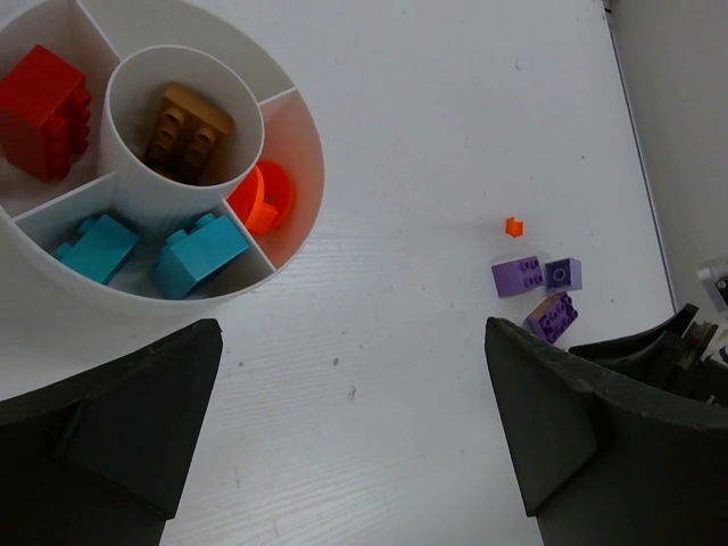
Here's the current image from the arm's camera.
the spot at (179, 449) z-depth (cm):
11.8
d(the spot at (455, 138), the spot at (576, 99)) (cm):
26.8
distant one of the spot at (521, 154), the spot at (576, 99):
spot at (576, 99)
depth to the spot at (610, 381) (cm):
8.9
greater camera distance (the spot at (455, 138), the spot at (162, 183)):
spot at (455, 138)
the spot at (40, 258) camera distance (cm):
17.3
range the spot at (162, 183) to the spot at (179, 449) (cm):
10.3
